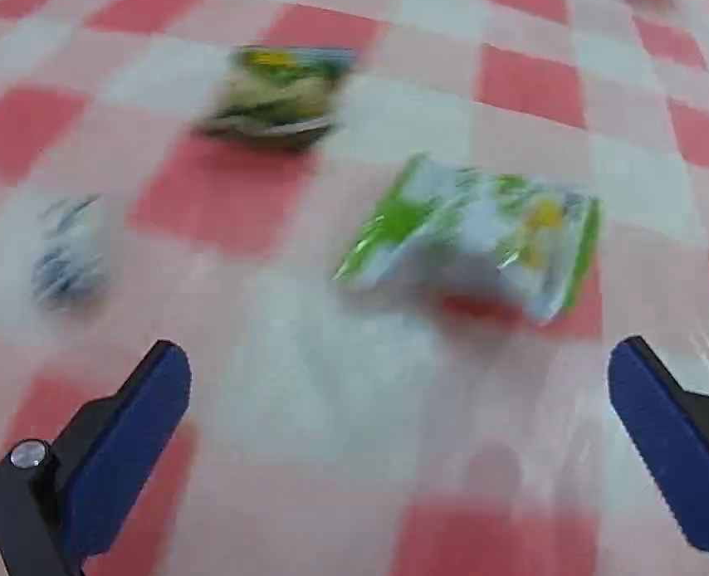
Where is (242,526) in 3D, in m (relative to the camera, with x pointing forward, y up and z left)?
(0.115, -0.060, 0.028)

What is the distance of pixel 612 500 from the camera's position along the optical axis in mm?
122

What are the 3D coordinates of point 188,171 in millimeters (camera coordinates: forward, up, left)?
(176, 40, 61)

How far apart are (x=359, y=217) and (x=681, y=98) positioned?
213 mm

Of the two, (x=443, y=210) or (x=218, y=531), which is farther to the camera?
(x=443, y=210)

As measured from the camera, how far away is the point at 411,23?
246 mm

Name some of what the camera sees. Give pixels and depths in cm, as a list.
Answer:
- dark green packet (279, 96): 17.6 cm
- small blue-and-white wrapped snack (71, 250): 15.2 cm
- light green snack packet (474, 237): 13.4 cm

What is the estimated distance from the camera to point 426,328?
0.150 m

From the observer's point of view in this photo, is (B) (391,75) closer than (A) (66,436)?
No

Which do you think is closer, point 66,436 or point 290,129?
point 66,436

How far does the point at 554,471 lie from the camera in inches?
5.00

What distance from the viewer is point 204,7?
0.242 meters

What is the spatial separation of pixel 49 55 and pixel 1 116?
0.050 m

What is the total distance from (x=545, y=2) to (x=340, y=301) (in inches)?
10.45

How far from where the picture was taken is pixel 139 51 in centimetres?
21.5

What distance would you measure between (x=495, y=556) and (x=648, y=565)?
4.6 centimetres

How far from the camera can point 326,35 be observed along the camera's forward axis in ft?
0.765

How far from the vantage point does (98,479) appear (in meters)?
0.076
